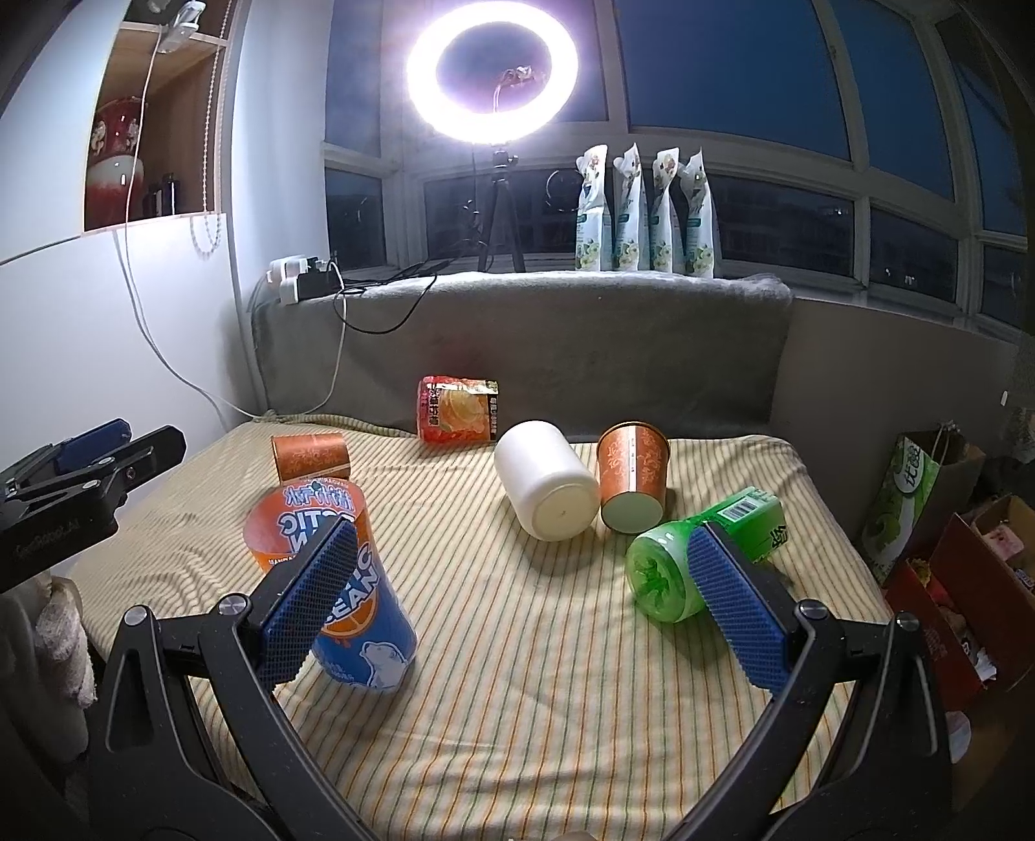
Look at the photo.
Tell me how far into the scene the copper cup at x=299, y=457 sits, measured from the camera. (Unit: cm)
Estimated at 37.6 centimetres.
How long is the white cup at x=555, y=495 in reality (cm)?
11.2 centimetres or so.
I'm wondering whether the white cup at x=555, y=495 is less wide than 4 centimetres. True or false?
False
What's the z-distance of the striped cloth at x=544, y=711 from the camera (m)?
The camera is 0.179 metres from the striped cloth at x=544, y=711.
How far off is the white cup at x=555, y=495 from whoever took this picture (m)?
It's 0.298 metres away.
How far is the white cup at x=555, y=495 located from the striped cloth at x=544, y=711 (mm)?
About 160 millimetres, straight-line.
